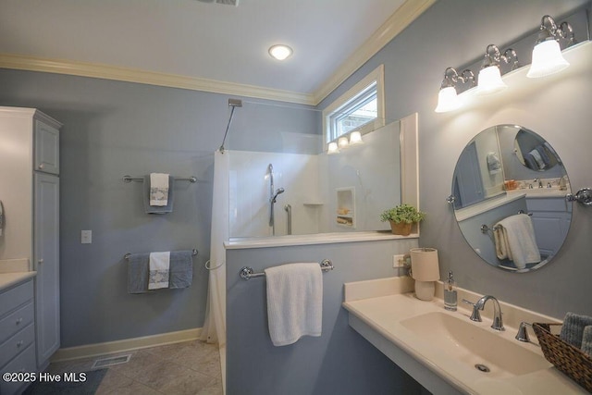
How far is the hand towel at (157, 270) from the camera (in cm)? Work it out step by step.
Endpoints: (159, 252), (158, 289)
Actual size: about 35.6 cm
Size in pixels = sqrt((159 - 158)^2 + (289 - 252)^2) = 37 px
Focal length: about 240 px
Depth = focal length * actual size / size in pixels = 240 * 35.6 / 37 = 230.9 cm
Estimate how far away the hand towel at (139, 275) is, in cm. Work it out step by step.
Endpoints: (137, 253), (137, 293)
Actual size: about 37.8 cm
Size in pixels = 293 - 253 = 40 px
Depth = focal length * actual size / size in pixels = 240 * 37.8 / 40 = 226.8 cm
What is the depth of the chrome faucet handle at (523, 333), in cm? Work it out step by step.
Endpoints: (523, 321), (523, 342)
Actual size: about 8.8 cm
Size in pixels = 342 - 321 = 21 px
Depth = focal length * actual size / size in pixels = 240 * 8.8 / 21 = 100.6 cm
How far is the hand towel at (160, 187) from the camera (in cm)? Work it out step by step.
Endpoints: (159, 173), (159, 206)
Actual size: about 32.0 cm
Size in pixels = 206 - 173 = 33 px
Depth = focal length * actual size / size in pixels = 240 * 32.0 / 33 = 232.7 cm
